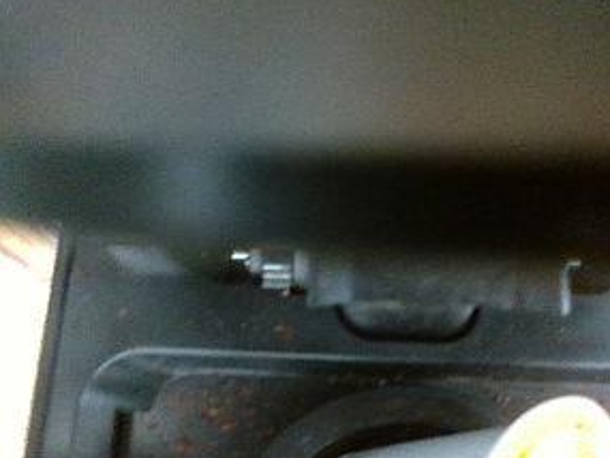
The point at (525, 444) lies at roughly 0.078 metres from the camera.
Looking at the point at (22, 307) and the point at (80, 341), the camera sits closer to the point at (80, 341).
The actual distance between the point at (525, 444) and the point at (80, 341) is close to 0.069 metres.
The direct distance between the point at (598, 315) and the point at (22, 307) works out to 0.355 metres.
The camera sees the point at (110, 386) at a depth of 0.108 metres.
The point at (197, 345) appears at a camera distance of 0.107 metres.
